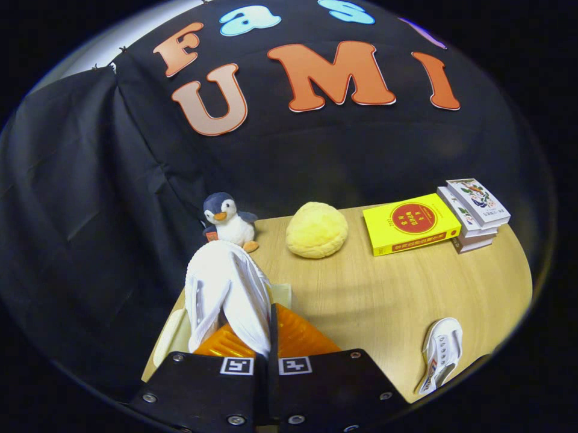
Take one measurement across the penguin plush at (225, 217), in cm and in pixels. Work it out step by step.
True span ~ 16.3 cm
Endpoints: (203, 209), (254, 229)
Apparent span = sqrt((254 - 203)**2 + (229 - 209)**2) = 55 px
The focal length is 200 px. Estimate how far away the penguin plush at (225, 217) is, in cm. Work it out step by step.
Distance = focal length * true span / apparent span = 200 * 16.3 / 55 = 59.3 cm
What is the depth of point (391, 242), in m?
0.41
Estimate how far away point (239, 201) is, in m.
0.86
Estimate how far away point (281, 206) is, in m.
0.81
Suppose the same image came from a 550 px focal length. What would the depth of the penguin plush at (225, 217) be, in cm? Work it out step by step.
Distance = focal length * true span / apparent span = 550 * 16.3 / 55 = 163.0 cm
